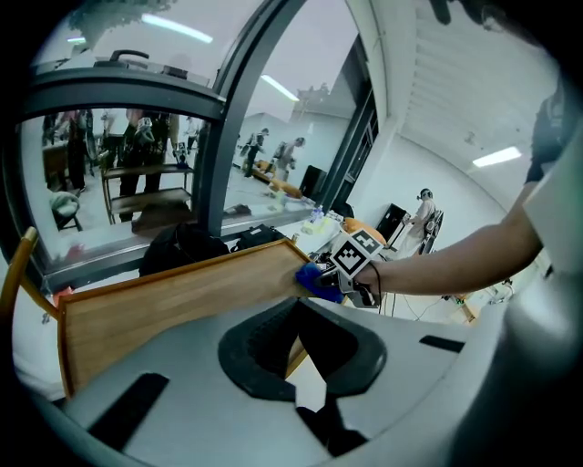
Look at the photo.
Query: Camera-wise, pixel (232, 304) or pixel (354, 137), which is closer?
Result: Pixel (232, 304) sits closer.
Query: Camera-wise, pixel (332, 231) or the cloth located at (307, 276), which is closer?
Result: The cloth located at (307, 276) sits closer.
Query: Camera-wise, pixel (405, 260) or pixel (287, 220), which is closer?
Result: Pixel (405, 260) sits closer.
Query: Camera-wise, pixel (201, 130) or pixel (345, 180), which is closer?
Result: Pixel (201, 130) sits closer.
